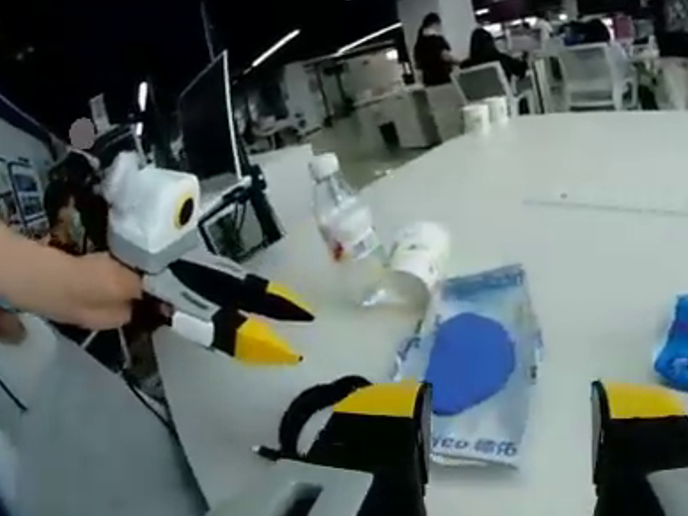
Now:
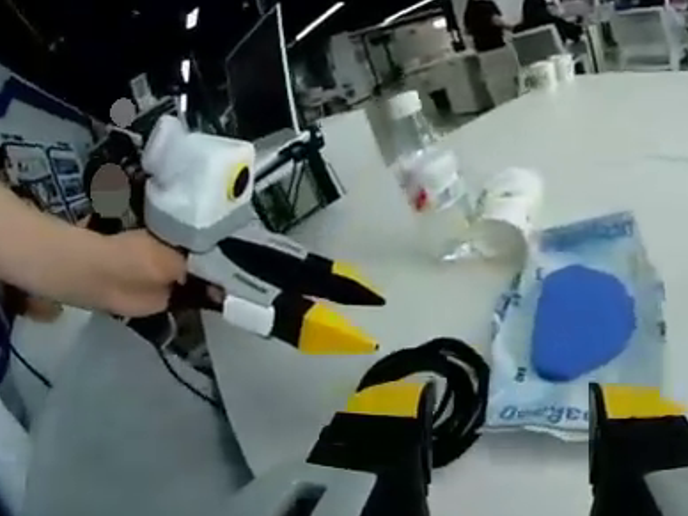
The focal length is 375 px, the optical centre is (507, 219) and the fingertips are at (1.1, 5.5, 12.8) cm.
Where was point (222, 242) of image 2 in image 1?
[172, 264]
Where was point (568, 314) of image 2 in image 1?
[458, 357]
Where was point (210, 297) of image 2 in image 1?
[161, 312]
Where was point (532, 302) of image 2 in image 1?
[429, 345]
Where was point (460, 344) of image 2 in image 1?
[365, 382]
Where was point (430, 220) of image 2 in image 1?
[348, 269]
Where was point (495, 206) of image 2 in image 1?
[402, 258]
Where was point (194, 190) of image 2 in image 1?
[146, 223]
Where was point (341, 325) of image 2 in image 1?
[271, 338]
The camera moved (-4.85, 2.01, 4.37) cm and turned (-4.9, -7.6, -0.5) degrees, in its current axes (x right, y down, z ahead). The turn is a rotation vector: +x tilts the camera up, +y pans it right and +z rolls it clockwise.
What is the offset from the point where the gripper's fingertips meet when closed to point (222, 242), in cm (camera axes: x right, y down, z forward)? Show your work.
Match in image 1: (172, 264)
Lens distortion: too large to triangulate
Depth by eye: about 20.1 cm
Right of the camera: about -19.5 cm
Down from the camera: about 1.5 cm
Offset = (right, down, depth) - fingertips = (-19.5, 1.5, 20.1) - (1.1, 5.5, 12.8) = (-20.6, -4.0, 7.3) cm
If I closed now, would that point be between the fingertips? no
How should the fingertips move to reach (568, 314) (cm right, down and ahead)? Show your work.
Match in image 1: (458, 357)
Lens distortion: too large to triangulate
Depth by eye: about 26.9 cm
Right of the camera: about 4.5 cm
Down from the camera: about 7.0 cm
Offset = (right, down, depth) - fingertips = (4.5, 7.0, 26.9) - (1.1, 5.5, 12.8) = (3.4, 1.5, 14.1) cm
If I closed now, would that point be between the fingertips? no
